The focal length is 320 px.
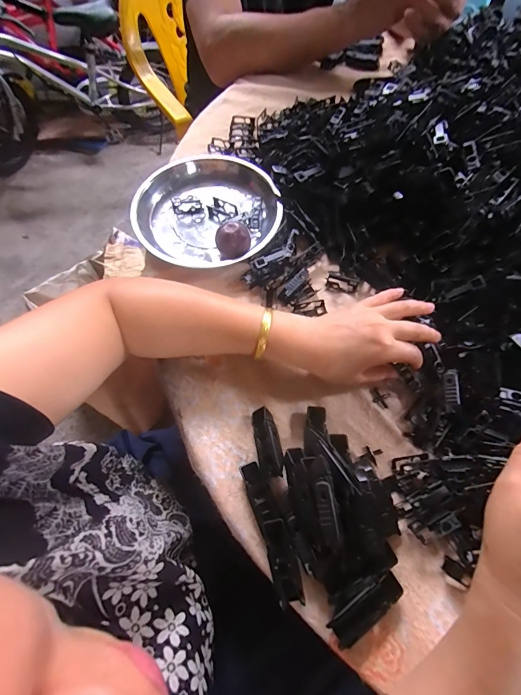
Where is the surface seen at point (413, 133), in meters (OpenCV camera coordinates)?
(0.186, -0.260, 0.388)

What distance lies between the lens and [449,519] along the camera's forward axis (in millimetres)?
279

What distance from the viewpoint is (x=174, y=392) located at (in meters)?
0.336

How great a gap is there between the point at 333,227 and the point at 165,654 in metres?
0.451

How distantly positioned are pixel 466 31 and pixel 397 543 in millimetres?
811

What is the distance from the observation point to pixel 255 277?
0.382 meters

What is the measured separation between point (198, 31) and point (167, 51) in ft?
2.377

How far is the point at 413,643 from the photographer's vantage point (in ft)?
0.855

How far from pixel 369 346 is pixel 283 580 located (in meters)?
0.211

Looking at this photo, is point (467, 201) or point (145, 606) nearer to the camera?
point (145, 606)

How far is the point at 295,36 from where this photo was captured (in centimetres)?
55.0

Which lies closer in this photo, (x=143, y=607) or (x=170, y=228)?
(x=143, y=607)

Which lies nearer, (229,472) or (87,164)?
(229,472)

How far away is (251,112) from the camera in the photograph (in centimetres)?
53.0

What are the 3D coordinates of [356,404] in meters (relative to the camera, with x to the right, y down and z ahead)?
(0.101, 0.060, 0.338)

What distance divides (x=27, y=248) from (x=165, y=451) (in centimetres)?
135.4

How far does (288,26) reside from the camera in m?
0.538

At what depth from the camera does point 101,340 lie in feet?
0.929

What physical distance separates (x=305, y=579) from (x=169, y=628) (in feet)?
0.375

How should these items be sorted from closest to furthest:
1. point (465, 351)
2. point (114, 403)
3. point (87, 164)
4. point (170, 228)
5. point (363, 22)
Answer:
point (465, 351)
point (170, 228)
point (363, 22)
point (114, 403)
point (87, 164)

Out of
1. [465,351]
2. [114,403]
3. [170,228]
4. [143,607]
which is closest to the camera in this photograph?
[143,607]

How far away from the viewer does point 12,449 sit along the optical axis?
7.16 inches

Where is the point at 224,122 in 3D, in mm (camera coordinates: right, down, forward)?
(-60, -372, 526)
